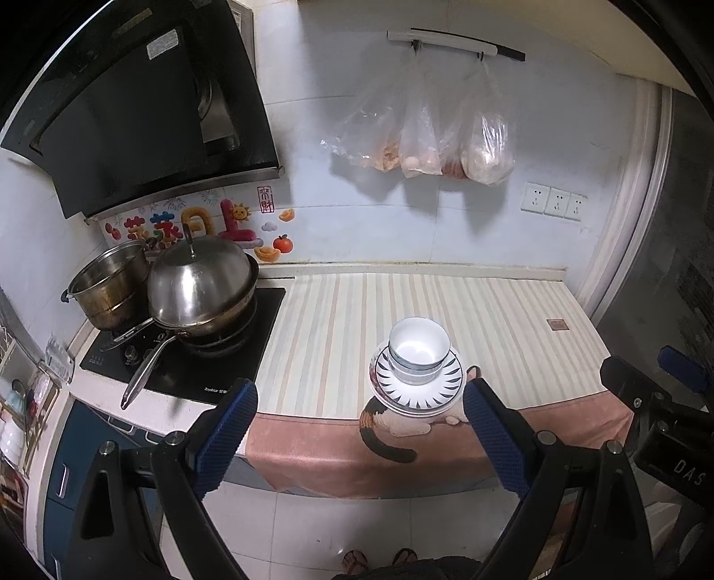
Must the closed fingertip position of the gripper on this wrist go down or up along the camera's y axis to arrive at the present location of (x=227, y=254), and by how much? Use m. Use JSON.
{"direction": "up", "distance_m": 0.145}

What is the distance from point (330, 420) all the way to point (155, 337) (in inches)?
22.68

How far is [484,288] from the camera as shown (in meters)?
0.808

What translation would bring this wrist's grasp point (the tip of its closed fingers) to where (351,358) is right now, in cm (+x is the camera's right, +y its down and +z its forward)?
(-1.7, 9.5, 49.3)

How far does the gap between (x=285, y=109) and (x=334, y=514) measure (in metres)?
1.455

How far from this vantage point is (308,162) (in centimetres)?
63.7

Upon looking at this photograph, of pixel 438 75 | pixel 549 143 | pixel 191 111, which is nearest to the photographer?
pixel 191 111

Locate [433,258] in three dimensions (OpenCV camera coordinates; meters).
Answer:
(0.234, -0.136, 0.830)

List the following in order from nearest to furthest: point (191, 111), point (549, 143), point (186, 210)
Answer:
1. point (191, 111)
2. point (549, 143)
3. point (186, 210)

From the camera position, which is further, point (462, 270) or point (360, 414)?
point (462, 270)

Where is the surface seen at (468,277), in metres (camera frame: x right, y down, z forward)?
(0.362, -0.081, 0.852)

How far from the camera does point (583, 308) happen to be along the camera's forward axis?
2.481 ft

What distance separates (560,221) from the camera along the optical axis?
0.698 metres

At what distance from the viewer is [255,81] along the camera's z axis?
36.3cm

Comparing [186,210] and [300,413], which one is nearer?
[300,413]

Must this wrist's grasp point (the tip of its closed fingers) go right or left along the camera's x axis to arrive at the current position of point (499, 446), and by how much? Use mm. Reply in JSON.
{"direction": "right", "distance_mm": 51}

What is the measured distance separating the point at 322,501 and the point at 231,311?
0.969 m

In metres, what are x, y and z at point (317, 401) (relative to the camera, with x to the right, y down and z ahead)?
(-0.087, 0.207, 0.541)

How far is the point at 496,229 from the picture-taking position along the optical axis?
747 mm

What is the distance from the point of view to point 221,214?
73.3 centimetres

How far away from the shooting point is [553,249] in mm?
771

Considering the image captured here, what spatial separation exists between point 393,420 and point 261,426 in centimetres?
26.7

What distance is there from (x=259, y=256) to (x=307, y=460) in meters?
0.633

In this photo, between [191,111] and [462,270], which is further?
[462,270]

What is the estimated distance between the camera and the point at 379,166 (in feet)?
1.892

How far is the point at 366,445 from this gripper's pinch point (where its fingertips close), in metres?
0.411

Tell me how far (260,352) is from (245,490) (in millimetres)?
880
